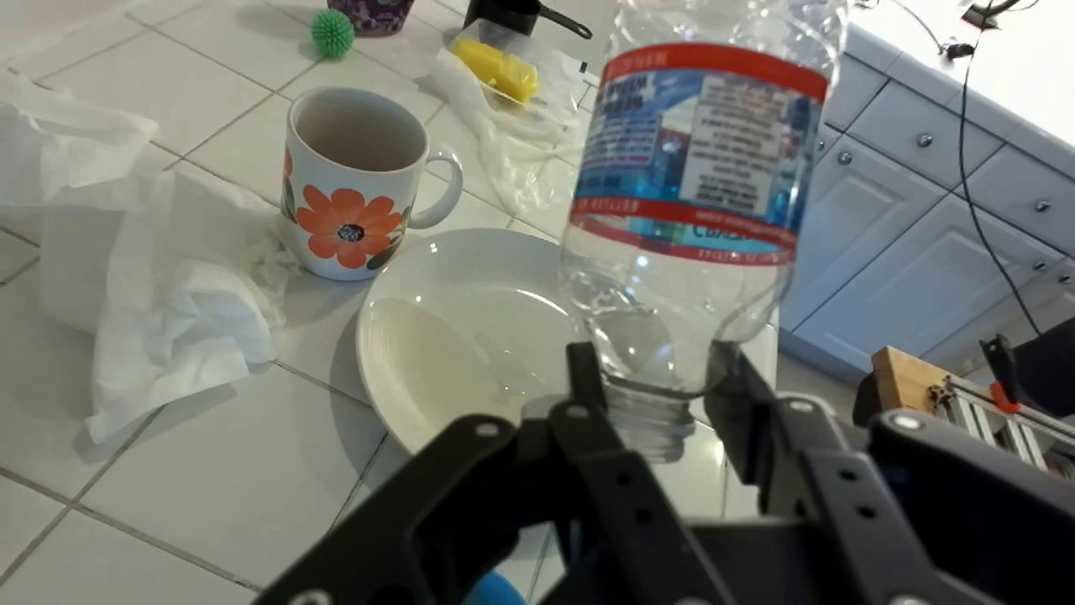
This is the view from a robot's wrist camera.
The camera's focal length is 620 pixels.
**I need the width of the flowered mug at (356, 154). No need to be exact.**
Looks like 12 cm.

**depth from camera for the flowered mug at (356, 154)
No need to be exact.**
40 cm.

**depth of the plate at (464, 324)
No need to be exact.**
Approximately 43 cm.

